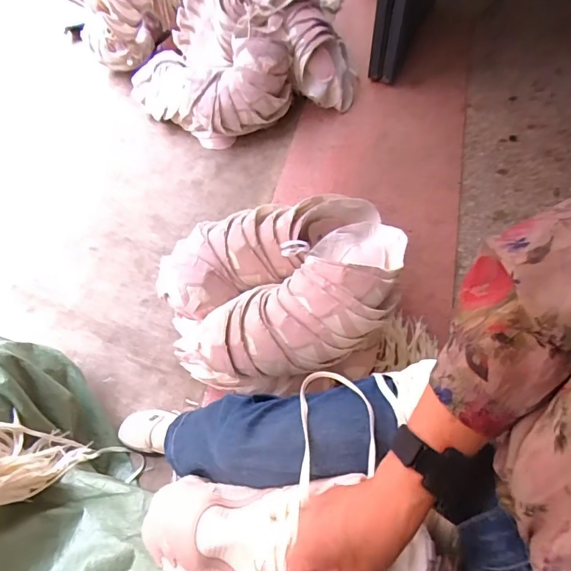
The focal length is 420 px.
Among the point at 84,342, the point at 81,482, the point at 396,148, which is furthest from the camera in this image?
the point at 396,148

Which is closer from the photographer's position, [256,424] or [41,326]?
[256,424]

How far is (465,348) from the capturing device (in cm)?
30.9

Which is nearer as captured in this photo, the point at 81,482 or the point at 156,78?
the point at 81,482

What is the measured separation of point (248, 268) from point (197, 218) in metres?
0.459

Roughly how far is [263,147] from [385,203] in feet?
1.496

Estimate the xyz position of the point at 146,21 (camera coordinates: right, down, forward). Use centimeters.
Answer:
(-54.5, -103.8, 164.3)

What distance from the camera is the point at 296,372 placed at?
29.20 inches

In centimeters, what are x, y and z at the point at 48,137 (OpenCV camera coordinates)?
(-96.2, -60.0, 169.0)

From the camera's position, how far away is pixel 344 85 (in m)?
1.411

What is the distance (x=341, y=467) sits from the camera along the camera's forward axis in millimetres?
417

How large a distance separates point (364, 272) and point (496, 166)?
76.1 cm

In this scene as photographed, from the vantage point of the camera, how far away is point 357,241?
34.12 inches

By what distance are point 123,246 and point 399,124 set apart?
91.5 centimetres

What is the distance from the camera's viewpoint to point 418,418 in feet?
1.068

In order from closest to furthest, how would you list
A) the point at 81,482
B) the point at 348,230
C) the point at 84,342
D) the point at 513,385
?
1. the point at 513,385
2. the point at 81,482
3. the point at 348,230
4. the point at 84,342

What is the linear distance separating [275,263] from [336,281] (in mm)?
146

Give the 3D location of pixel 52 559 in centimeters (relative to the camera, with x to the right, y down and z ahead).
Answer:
(-37.1, 43.6, 66.6)

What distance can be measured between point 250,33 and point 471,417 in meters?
1.277

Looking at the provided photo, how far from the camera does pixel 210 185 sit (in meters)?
1.272

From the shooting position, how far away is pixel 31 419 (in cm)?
73.8

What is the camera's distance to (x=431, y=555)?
366mm
